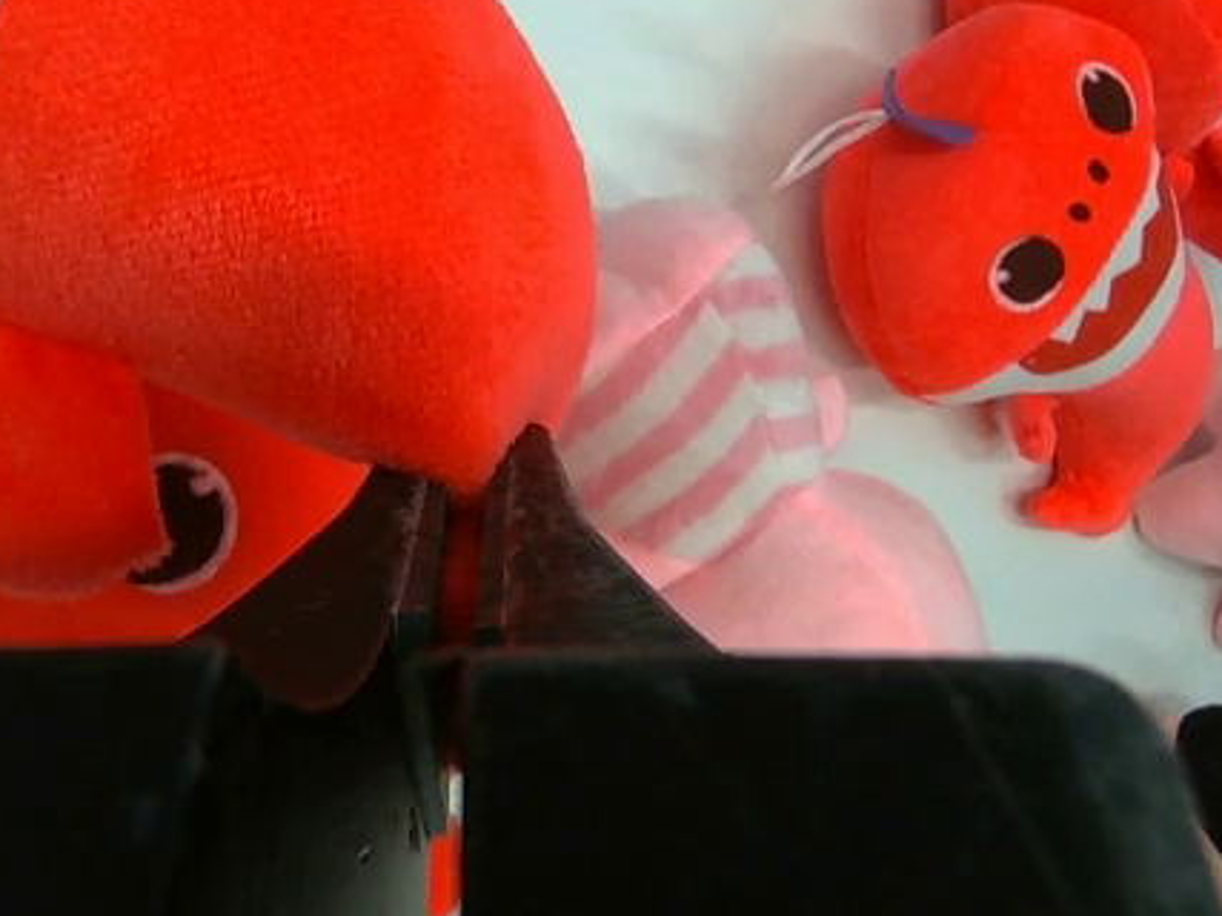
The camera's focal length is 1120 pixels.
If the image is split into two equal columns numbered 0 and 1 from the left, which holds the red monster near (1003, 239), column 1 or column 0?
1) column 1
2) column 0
1
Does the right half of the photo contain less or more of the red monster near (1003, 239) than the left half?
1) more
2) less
1
